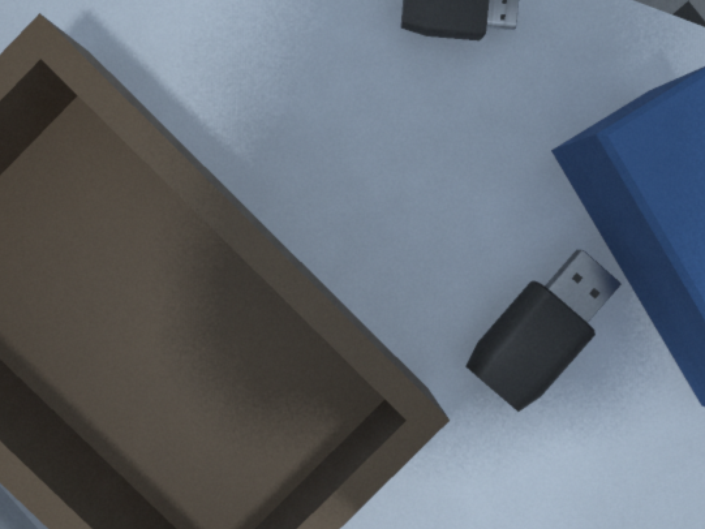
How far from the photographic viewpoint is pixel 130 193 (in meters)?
0.18

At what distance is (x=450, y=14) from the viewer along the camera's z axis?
18.2cm

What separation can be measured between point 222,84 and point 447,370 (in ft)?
0.28

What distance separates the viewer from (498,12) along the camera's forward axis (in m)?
0.18

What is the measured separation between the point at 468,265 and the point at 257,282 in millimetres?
49

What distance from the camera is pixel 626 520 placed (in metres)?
0.19

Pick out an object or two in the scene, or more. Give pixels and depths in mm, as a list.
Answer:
- USB stick (542, 331): 182 mm
- block (678, 222): 158 mm
- tray (138, 338): 185 mm
- plug (456, 5): 182 mm

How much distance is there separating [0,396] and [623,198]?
135 mm

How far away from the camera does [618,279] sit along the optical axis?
19.2 centimetres

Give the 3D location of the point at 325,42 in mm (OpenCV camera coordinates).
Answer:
(-6, -51, 187)

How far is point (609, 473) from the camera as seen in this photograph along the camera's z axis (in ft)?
0.64

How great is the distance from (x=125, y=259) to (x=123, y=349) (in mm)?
21

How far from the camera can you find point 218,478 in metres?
0.19

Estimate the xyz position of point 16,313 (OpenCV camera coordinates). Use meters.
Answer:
(-0.077, 0.011, 0.184)

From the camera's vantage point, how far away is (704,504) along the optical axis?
0.20 metres
